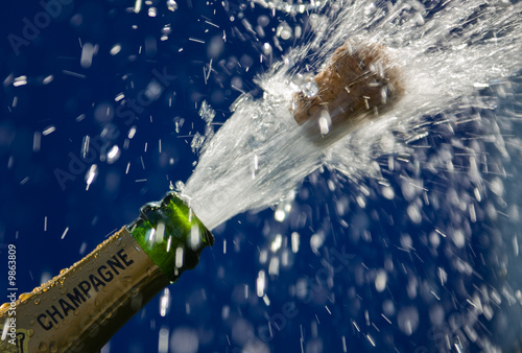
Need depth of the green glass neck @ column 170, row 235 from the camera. 0.247 metres
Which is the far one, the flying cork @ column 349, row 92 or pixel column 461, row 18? Pixel column 461, row 18
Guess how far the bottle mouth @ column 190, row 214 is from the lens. 0.252 metres
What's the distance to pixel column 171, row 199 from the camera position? 0.252 metres
